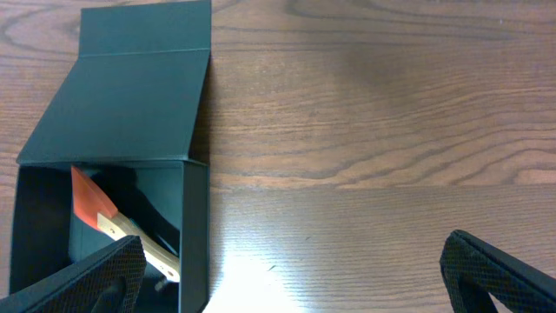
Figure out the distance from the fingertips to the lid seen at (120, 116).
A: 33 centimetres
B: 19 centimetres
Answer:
A
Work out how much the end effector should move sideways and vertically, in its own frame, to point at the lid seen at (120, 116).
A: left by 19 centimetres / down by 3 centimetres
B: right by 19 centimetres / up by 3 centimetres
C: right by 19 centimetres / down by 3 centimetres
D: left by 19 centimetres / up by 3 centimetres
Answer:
A
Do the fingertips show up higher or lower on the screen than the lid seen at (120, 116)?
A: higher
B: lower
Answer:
B
